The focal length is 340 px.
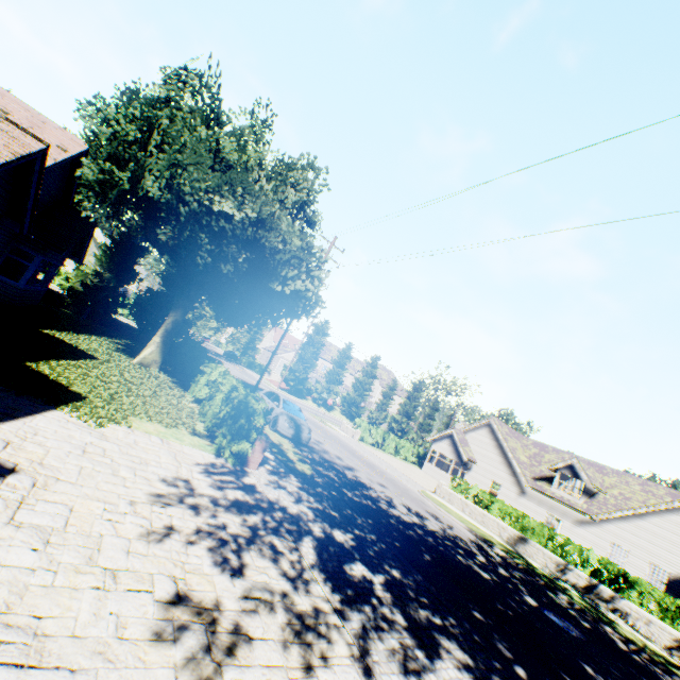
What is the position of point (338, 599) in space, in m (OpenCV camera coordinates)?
(-0.03, 4.25, 5.56)

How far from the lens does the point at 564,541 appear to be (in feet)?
57.2

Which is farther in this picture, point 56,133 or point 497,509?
point 497,509

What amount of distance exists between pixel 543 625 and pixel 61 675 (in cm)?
1103

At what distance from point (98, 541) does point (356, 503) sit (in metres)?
8.53

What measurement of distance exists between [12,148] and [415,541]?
49.1 ft

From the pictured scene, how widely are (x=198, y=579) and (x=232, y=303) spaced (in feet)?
36.0

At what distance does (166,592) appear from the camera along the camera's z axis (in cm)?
401

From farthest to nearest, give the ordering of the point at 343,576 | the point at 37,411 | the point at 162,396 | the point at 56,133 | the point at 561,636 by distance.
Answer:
the point at 56,133
the point at 162,396
the point at 561,636
the point at 37,411
the point at 343,576

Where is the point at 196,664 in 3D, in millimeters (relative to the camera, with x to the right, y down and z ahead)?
(-1413, 3185, 3336)

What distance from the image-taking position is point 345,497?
37.8 feet

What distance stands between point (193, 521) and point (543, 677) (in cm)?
706

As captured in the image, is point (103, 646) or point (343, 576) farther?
point (343, 576)

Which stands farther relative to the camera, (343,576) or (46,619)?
(343,576)

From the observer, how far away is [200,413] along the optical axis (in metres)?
12.4

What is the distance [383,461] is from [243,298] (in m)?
17.5

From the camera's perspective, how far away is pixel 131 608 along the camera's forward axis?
3.59 meters

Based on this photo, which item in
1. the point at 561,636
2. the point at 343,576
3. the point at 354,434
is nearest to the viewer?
the point at 343,576

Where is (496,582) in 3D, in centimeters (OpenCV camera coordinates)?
(489, 758, 1061)

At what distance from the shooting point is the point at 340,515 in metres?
9.42

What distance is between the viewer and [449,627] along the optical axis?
6.35m

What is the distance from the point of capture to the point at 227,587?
4602 mm

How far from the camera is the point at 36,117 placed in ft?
45.8
